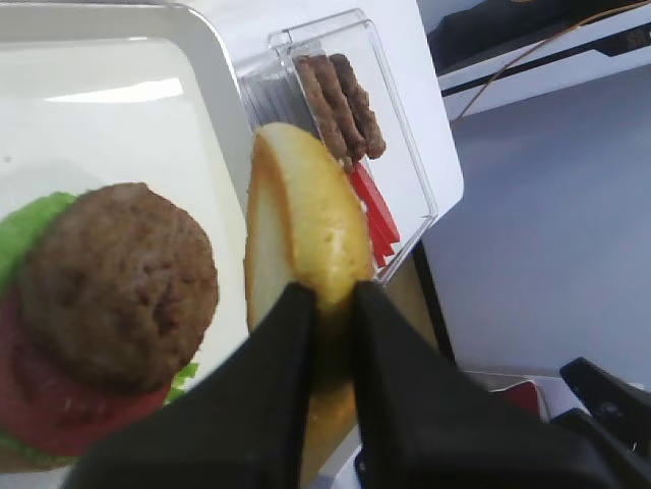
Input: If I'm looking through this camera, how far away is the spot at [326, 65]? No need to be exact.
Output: 14 inches
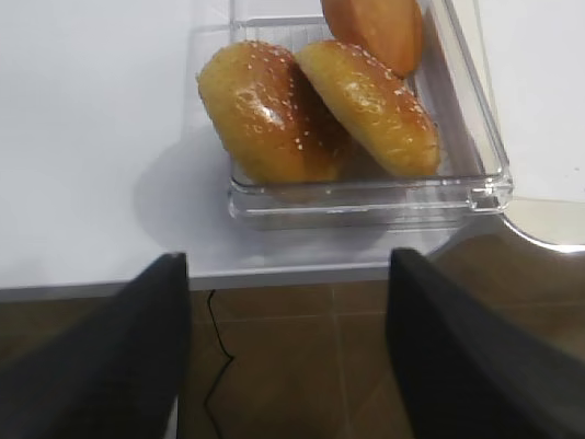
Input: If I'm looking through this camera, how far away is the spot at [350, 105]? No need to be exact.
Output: 9 inches
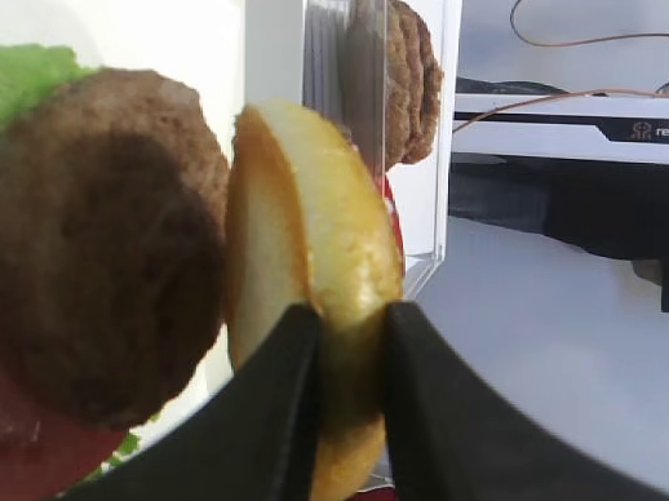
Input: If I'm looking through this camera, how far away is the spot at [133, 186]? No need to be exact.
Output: 6 inches
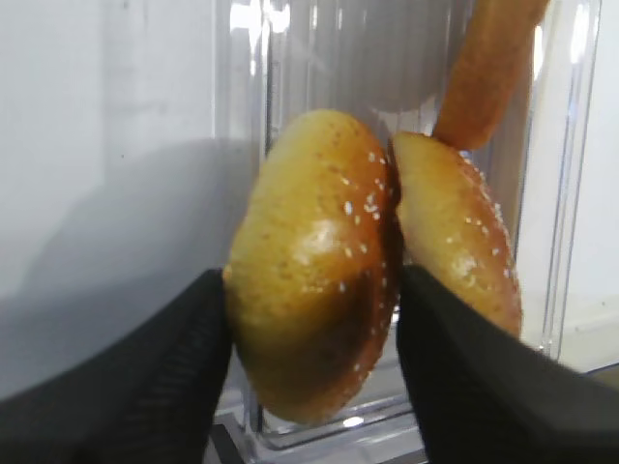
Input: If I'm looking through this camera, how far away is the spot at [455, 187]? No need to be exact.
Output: 5 inches
